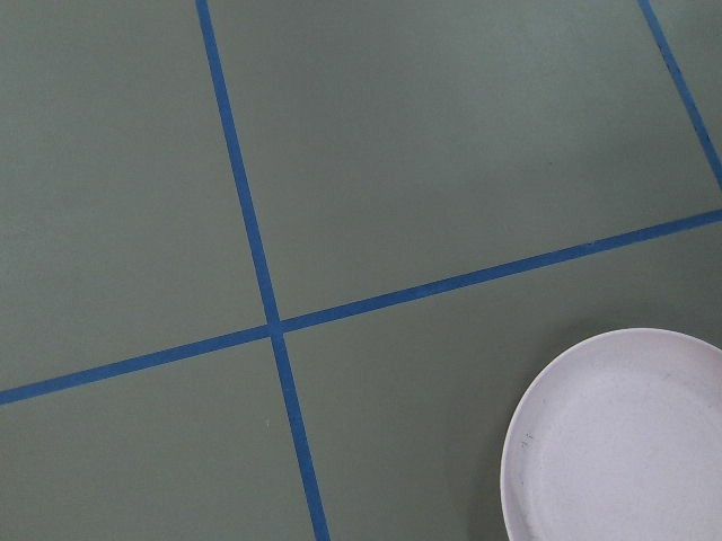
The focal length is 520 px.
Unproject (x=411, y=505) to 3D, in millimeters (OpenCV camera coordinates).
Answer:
(36, 170, 384)

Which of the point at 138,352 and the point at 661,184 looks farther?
the point at 661,184

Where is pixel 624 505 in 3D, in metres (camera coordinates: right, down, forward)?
(0.194, 0.171, 0.386)

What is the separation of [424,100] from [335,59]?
8.8cm

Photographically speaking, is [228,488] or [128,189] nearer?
[228,488]

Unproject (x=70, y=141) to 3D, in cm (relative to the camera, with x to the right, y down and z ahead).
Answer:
(-24.3, -11.1, 43.8)

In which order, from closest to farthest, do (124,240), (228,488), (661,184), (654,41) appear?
(228,488) → (124,240) → (661,184) → (654,41)

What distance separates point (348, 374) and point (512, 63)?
0.311 meters

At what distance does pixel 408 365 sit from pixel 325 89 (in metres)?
0.247

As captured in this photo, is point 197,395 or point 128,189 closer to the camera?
point 197,395

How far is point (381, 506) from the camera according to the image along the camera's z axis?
38.3 centimetres

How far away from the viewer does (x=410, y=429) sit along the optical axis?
39.6 centimetres

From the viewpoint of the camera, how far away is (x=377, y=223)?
432 millimetres

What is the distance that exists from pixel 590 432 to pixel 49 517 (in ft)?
1.316

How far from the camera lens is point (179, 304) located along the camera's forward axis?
41.0 cm

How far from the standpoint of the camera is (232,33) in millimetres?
467

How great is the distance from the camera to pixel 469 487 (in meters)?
0.389

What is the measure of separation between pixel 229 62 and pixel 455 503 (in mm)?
407

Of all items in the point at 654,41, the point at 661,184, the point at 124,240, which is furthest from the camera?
the point at 654,41

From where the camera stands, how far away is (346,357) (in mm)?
406

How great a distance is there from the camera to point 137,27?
46.5 centimetres

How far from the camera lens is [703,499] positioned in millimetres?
388

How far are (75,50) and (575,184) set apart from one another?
0.449m
